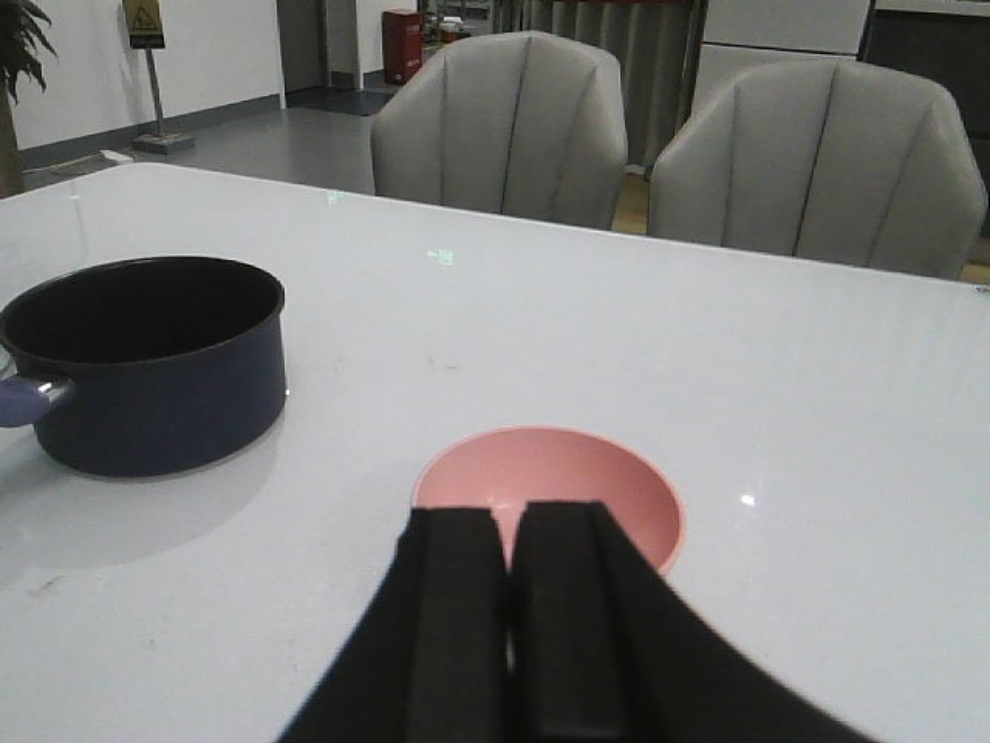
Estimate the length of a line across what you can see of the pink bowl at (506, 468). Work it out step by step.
Real size ≈ 13.2 cm
Edge pixels: (417, 482), (681, 506)
Size in the image = √((681 - 417)² + (506 - 482)²) = 265 px
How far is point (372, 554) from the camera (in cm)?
42.1
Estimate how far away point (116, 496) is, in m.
0.458
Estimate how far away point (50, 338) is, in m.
0.509
